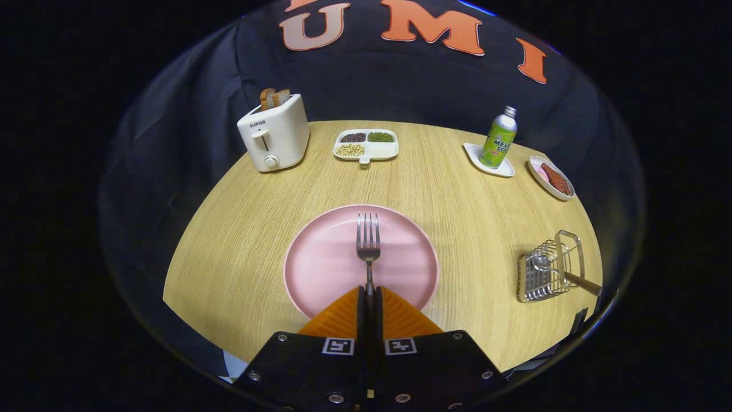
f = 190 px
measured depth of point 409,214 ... 0.317 meters
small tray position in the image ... 476,153
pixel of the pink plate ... 320,263
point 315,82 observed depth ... 0.550 meters
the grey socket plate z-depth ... not in the image
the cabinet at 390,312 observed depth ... no cabinet in view
